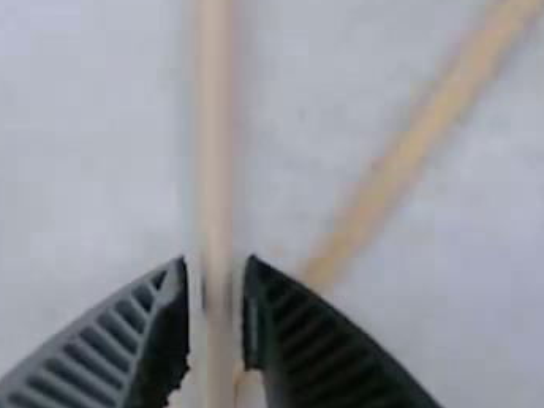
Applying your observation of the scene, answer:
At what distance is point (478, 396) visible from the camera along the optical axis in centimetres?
16.2

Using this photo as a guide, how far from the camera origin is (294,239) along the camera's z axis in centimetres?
15.0

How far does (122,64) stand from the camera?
0.14 metres

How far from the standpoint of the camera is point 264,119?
0.14 m

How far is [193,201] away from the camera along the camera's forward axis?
0.493ft

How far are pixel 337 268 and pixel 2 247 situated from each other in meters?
0.07

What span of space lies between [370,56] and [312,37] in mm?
11

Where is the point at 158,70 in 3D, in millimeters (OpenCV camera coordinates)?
(-22, -26, 139)

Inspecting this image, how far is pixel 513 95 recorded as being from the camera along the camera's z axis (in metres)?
0.13

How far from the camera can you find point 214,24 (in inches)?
5.10

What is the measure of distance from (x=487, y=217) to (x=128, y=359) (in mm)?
76

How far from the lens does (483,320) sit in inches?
6.04

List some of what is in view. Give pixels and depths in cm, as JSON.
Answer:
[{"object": "single chopstick", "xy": [214, 15], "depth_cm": 12.9}]

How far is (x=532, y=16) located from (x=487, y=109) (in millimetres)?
18

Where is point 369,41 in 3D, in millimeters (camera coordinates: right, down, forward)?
(18, -30, 131)
